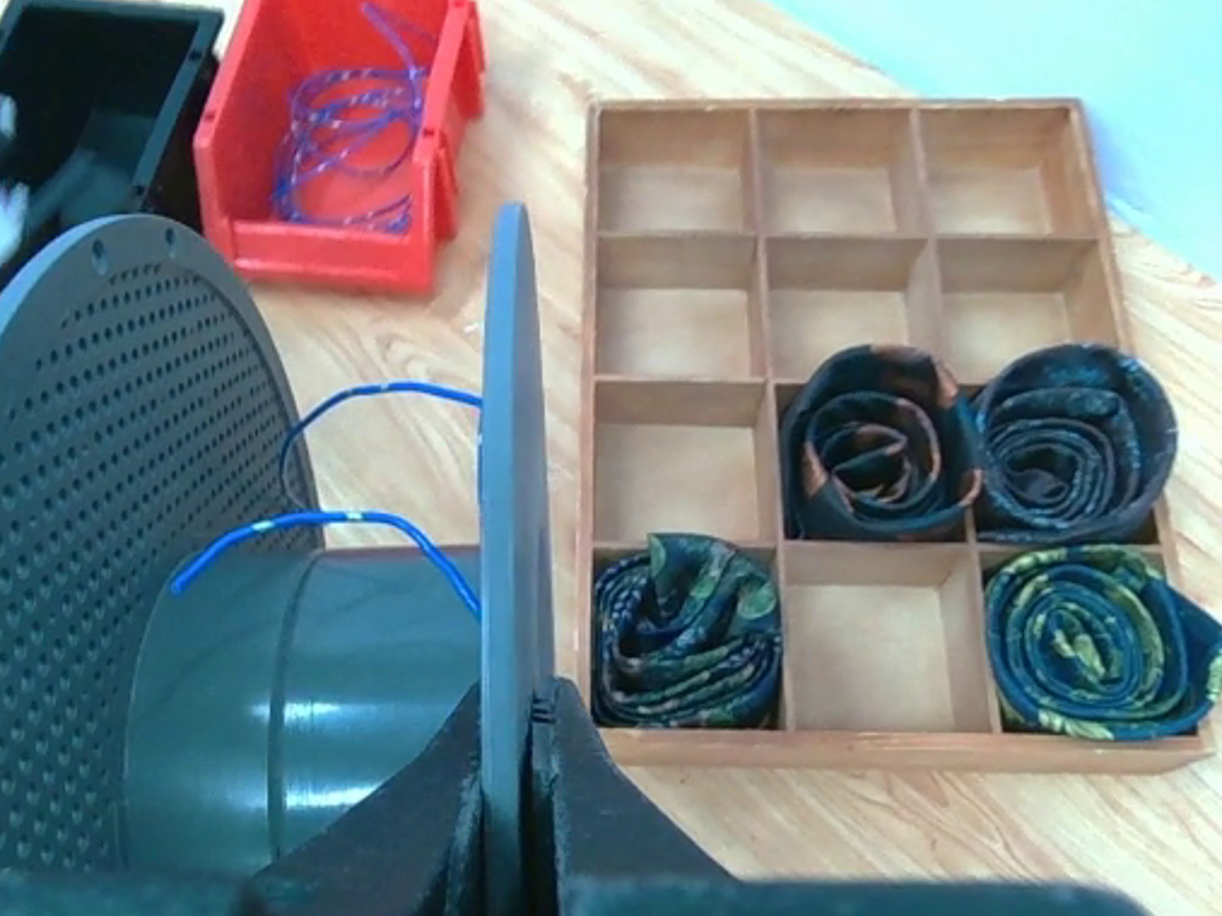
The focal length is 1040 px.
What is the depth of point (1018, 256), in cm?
52.5
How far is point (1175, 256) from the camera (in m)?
0.56
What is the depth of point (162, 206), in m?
0.52
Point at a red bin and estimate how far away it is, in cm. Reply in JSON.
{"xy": [285, 222], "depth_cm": 58.4}
